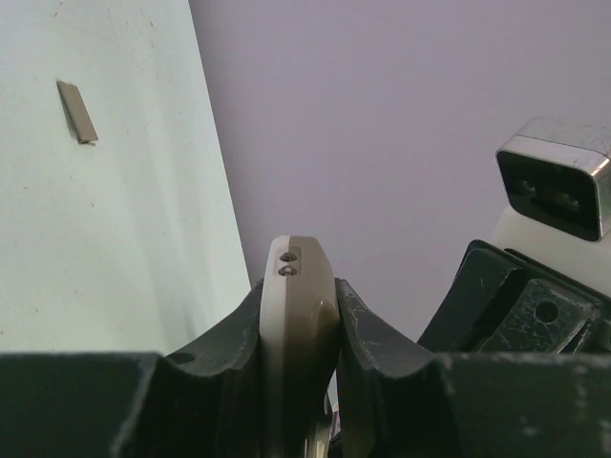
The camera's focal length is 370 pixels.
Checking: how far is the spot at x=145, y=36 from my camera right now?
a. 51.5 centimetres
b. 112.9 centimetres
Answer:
a.
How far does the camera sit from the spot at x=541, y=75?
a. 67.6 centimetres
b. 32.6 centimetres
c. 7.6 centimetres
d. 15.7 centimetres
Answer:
a.
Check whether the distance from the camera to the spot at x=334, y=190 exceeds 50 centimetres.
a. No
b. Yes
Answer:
b.
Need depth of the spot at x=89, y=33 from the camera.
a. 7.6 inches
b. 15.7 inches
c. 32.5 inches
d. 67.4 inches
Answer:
b.
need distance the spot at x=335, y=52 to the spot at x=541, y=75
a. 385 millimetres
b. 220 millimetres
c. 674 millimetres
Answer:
a.
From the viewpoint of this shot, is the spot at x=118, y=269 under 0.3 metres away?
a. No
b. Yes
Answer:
a.
